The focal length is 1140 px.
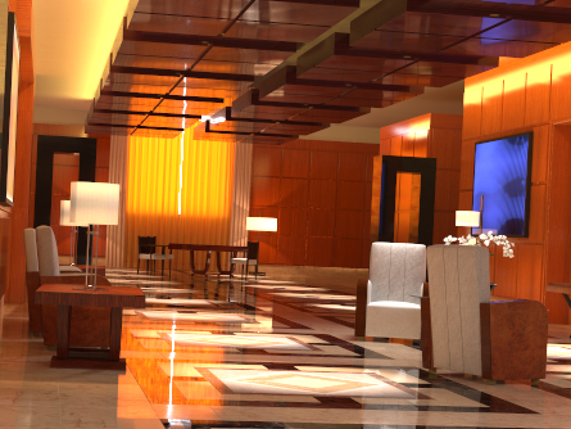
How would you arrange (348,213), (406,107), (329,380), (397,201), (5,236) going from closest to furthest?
(329,380) < (5,236) < (397,201) < (406,107) < (348,213)

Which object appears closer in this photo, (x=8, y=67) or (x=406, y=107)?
(x=8, y=67)

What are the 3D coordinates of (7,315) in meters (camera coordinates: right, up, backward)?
(-2.97, -1.07, -11.94)

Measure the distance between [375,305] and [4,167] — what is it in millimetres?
4123

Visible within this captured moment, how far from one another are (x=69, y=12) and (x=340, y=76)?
4.17m

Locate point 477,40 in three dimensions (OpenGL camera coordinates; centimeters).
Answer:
(215, 195, -1299)

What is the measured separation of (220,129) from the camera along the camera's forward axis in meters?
24.7

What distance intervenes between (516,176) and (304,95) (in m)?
3.94

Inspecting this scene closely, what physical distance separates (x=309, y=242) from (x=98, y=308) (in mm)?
22857

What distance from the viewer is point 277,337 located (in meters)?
11.0

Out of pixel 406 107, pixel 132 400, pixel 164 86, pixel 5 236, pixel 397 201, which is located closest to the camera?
pixel 132 400

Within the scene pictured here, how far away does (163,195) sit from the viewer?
3054 cm

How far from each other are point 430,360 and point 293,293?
1188 centimetres

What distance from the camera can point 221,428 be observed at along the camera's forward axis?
558 centimetres

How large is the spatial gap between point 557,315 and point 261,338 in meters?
5.95

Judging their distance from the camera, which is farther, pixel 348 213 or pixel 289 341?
pixel 348 213

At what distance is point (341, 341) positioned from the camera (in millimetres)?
10967

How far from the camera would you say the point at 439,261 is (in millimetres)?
8326

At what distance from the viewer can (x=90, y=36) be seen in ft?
61.9

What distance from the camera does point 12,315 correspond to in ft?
39.3

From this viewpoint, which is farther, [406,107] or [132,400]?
[406,107]

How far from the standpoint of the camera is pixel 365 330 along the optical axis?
11081 mm

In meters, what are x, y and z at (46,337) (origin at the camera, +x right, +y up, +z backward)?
(-1.84, -0.94, -8.63)
